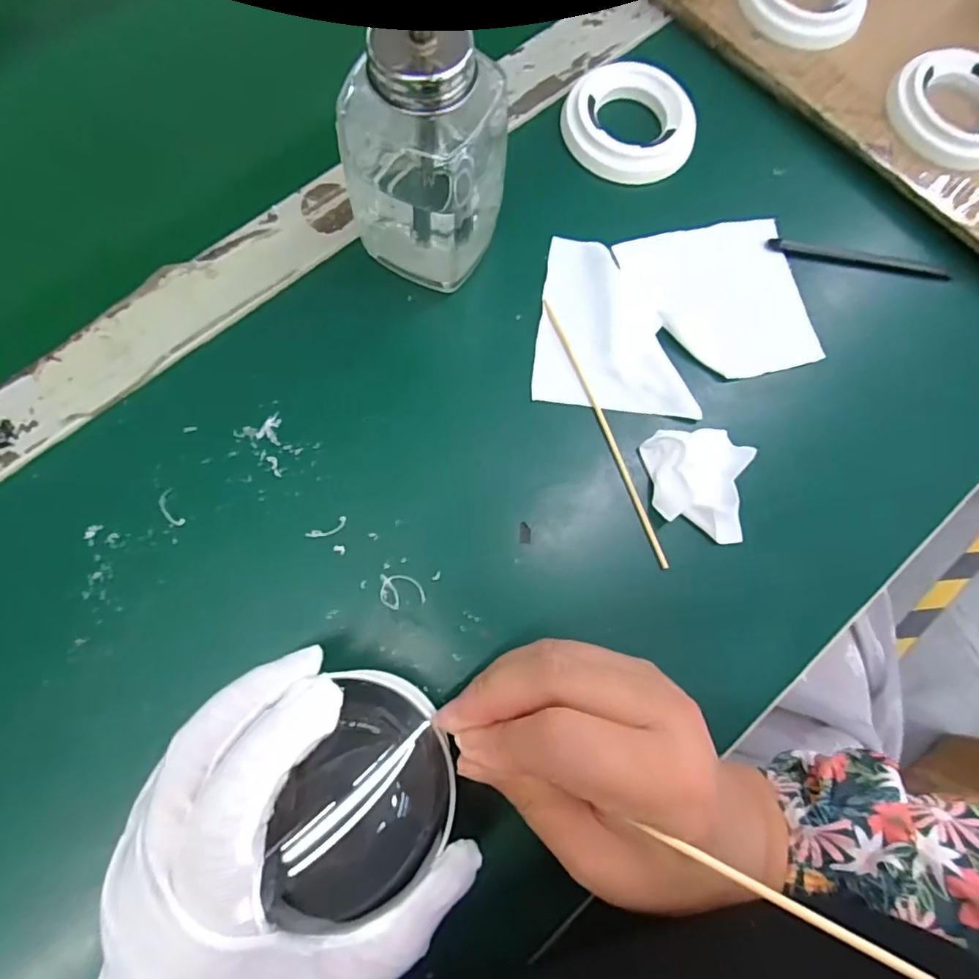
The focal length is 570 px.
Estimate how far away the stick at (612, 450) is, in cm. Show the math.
Edges: (545, 300), (668, 569)
Physical size ≈ 14.5 cm
Apparent size = √((668 − 545)² + (569 − 300)²) = 296 px
Distance from the camera = focal length × physical size / apparent size = 570 × 14.5 / 296 = 27.9 cm
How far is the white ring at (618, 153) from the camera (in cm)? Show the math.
Edges: (560, 123), (697, 123)
Physical size ≈ 7.6 cm
Apparent size = 697 − 560 = 137 px
Distance from the camera = focal length × physical size / apparent size = 570 × 7.6 / 137 = 31.6 cm
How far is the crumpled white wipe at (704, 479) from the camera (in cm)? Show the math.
Edges: (638, 452), (756, 452)
Physical size ≈ 5.5 cm
Apparent size = 756 − 638 = 118 px
Distance from the camera = focal length × physical size / apparent size = 570 × 5.5 / 118 = 26.6 cm
